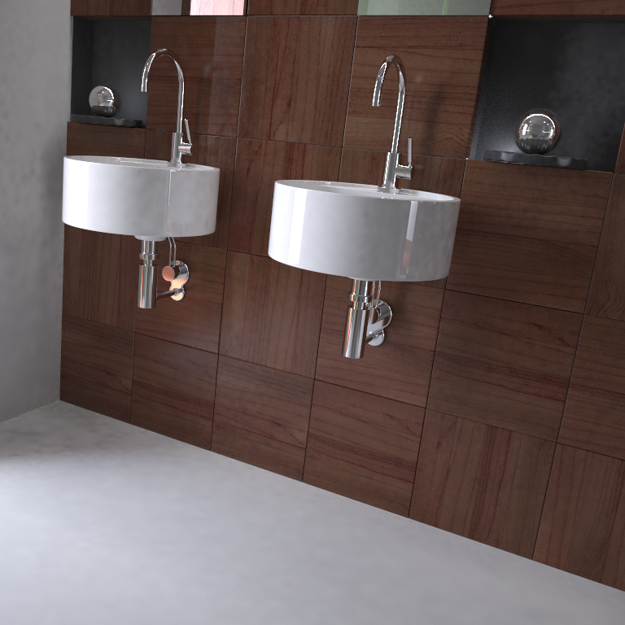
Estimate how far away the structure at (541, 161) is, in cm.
164.0
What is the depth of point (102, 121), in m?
2.222
